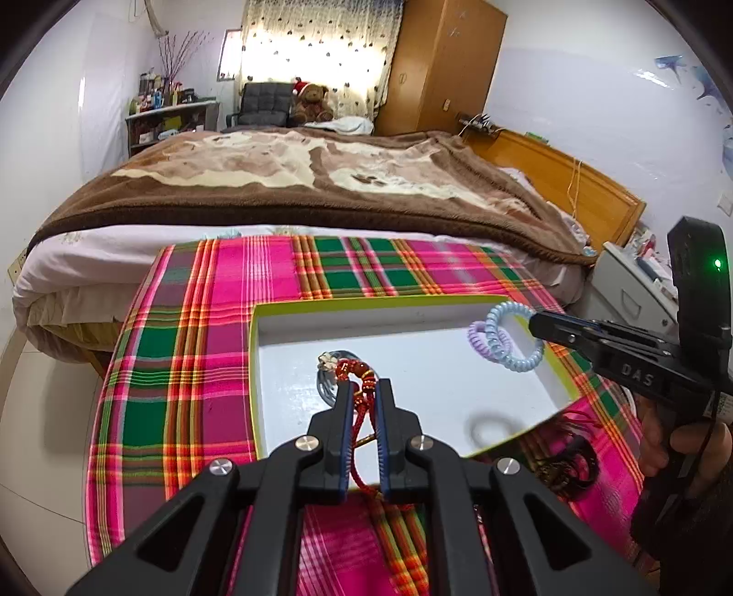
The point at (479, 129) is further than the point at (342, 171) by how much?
63.9 cm.

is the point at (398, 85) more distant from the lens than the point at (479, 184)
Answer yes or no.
Yes.

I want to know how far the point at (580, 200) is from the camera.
102.0 cm.

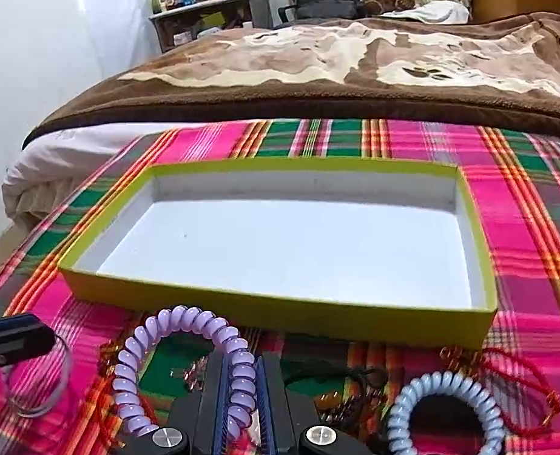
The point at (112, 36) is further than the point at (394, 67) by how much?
95.5 cm.

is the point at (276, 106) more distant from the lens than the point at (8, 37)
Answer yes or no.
No.

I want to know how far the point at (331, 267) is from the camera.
24.4 cm.

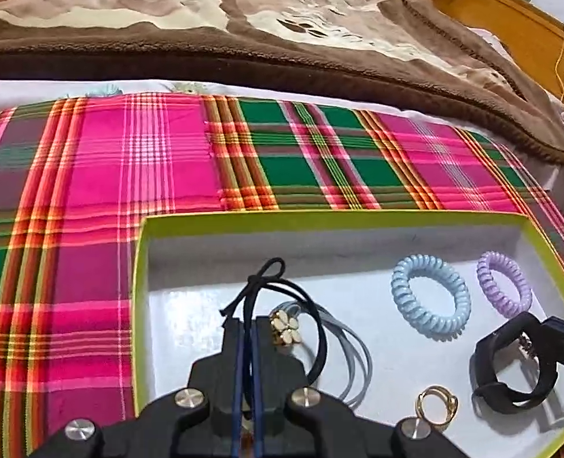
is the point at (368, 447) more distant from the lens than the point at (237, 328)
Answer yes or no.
No.

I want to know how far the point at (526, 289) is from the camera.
21.6 cm.

